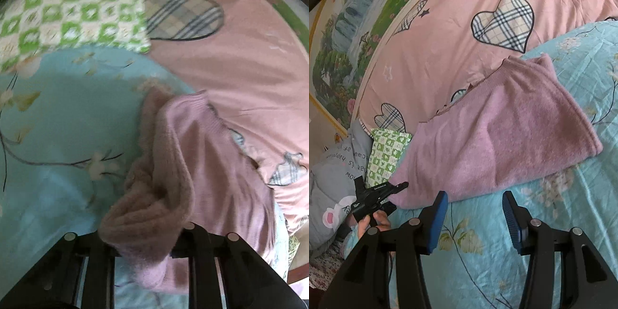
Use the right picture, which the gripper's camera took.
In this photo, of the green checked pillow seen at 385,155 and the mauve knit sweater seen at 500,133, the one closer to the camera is the mauve knit sweater.
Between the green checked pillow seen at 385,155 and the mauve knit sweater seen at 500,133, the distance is 58.8 cm.
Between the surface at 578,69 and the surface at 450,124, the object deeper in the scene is the surface at 450,124.
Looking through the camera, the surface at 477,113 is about 27.3 cm away.
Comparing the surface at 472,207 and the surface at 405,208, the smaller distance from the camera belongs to the surface at 472,207.
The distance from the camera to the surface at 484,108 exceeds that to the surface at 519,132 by 6.5 cm.
